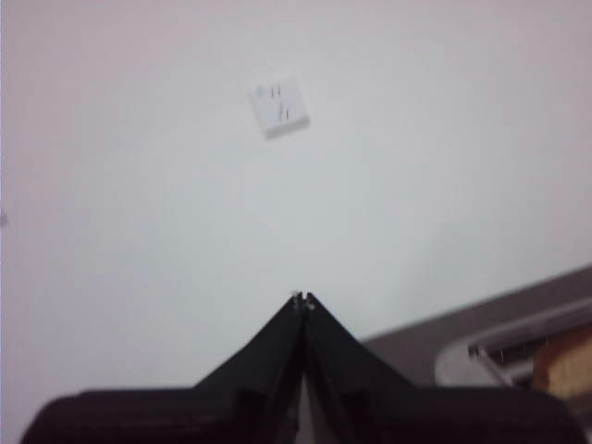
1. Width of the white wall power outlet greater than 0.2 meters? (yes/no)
no
